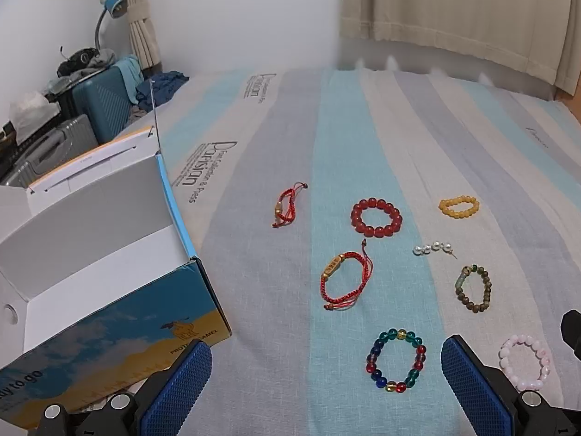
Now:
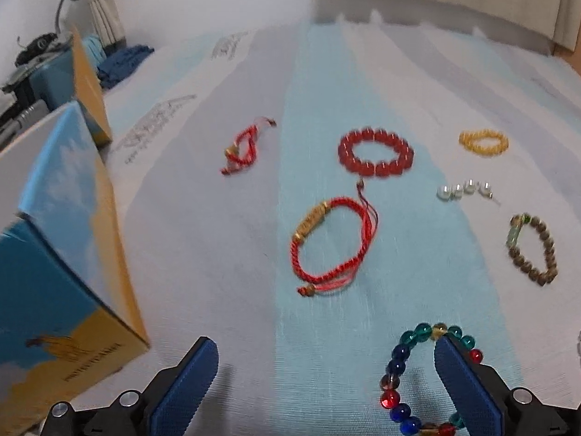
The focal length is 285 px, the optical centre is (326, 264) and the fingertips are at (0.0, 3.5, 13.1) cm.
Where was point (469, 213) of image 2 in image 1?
[432, 264]
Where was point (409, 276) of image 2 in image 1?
[388, 302]
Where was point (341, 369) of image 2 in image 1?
[346, 349]
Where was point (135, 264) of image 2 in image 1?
[217, 283]
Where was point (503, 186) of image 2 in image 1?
[464, 243]
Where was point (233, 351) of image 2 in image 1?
[285, 337]
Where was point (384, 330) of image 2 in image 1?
[371, 331]
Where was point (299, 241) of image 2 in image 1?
[325, 278]
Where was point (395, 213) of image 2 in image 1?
[384, 263]
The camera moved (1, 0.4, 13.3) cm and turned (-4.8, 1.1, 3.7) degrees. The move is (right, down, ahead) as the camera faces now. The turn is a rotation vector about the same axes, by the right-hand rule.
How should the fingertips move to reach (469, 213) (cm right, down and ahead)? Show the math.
In image 1: (432, 264)
Lens distortion: too large to triangulate
Estimated depth ≈ 20.6 cm
Right of the camera ≈ 11.5 cm
Down from the camera ≈ -4.1 cm
Offset = (right, down, depth) - fingertips = (11.5, -4.1, 20.6) - (0.0, 3.5, 13.1) = (11.5, -7.6, 7.5) cm
Is that point where the fingertips would close? no
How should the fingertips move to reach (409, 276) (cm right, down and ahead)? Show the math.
In image 1: (388, 302)
Lens distortion: small
Corrected for the turn = (388, 302) rotated by (4.8, -1.1, -3.7) degrees = (383, 274)
Disparity in x = 383 - 409 = -26 px
Pixels from centre = 383 - 326 = 57 px
Depth = (focal length × move right - pixels from centre × move ahead) / disparity = (285 × 1 - 57 × 13.3) / (-26) = (285 - 758.1) / (-26) = -473.1 / (-26) = 18.2 cm
Right of the camera ≈ 5.5 cm
Down from the camera ≈ 0.8 cm
Offset = (right, down, depth) - fingertips = (5.5, 0.8, 18.2) - (0.0, 3.5, 13.1) = (5.5, -2.7, 5.1) cm
Is that point where the fingertips would close? no
